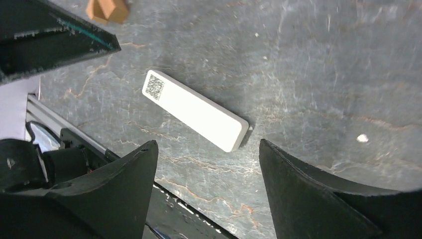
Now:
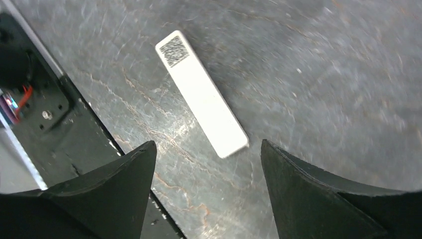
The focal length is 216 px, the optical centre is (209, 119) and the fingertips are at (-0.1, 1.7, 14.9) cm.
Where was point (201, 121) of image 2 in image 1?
[198, 130]
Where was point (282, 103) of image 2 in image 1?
[259, 72]
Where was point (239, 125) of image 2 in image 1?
[230, 115]
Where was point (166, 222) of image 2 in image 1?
[222, 235]
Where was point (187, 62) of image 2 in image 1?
[166, 89]
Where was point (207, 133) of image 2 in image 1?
[207, 137]
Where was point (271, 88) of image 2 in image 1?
[243, 65]
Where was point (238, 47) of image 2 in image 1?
[199, 51]
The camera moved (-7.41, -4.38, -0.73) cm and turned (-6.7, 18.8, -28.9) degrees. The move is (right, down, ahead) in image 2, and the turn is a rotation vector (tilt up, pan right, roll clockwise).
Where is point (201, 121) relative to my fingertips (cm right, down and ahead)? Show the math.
In image 1: (198, 130)
Lens distortion: small
Without the rotation = (198, 130) rotated by (6.7, -18.8, 28.9) degrees = (128, 80)
Shift in x = 128 - 201 = -73 px
Pixels from centre = 128 - 209 = -81 px
Depth = (focal length * move right - pixels from centre * move ahead) / shift = (216 * (-7.41) - (-81) * (-0.73)) / (-73) = (-1600.56 - 59.13) / (-73) = -1659.69 / (-73) = 22.7 cm
Right of the camera = (x - centre x) * depth / focal length = (201 - 209) * 22.7 / 216 = -0.8 cm
Down from the camera = (y - centre y) * depth / focal length = (121 - 119) * 22.7 / 216 = 0.2 cm
From the fingertips = (right, down, depth) - fingertips = (-0.8, 0.2, 22.7) - (-0.1, 1.7, 14.9) = (-0.7, -1.5, 7.8) cm
Would the fingertips close on that exact spot? no
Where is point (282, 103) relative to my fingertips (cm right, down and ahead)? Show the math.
In image 1: (259, 72)
Lens distortion: small
Without the rotation = (259, 72) rotated by (6.7, -18.8, 28.9) degrees = (213, 61)
Shift in x = 213 - 282 = -69 px
Pixels from centre = 213 - 209 = 4 px
Depth = (focal length * move right - pixels from centre * move ahead) / shift = (216 * (-7.41) - 4 * (-0.73)) / (-69) = (-1600.56 - (-2.92)) / (-69) = -1597.64 / (-69) = 23.2 cm
Right of the camera = (x - centre x) * depth / focal length = (282 - 209) * 23.2 / 216 = 7.8 cm
Down from the camera = (y - centre y) * depth / focal length = (103 - 119) * 23.2 / 216 = -1.7 cm
From the fingertips = (right, down, depth) - fingertips = (7.8, -1.7, 23.2) - (-0.1, 1.7, 14.9) = (7.9, -3.4, 8.3) cm
Would the fingertips close on that exact spot? no
